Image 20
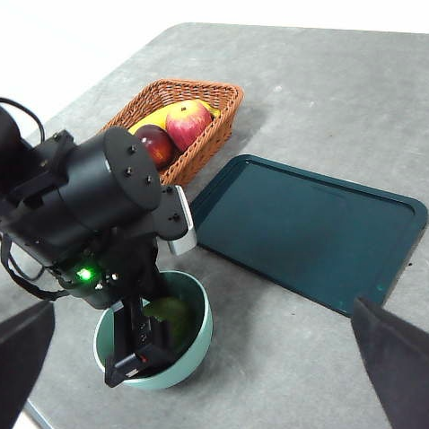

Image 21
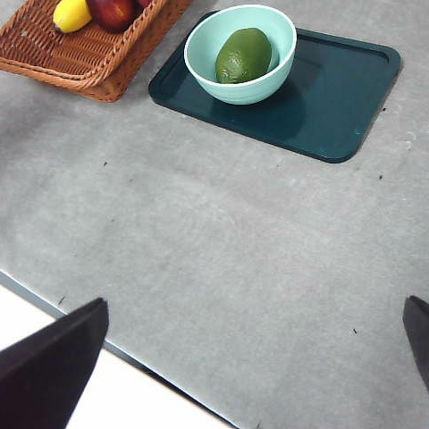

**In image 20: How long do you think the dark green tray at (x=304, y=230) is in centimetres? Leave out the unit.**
27.0

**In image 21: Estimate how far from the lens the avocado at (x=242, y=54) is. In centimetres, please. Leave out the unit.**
41.9

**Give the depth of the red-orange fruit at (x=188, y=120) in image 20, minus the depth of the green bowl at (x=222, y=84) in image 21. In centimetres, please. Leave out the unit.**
17.7

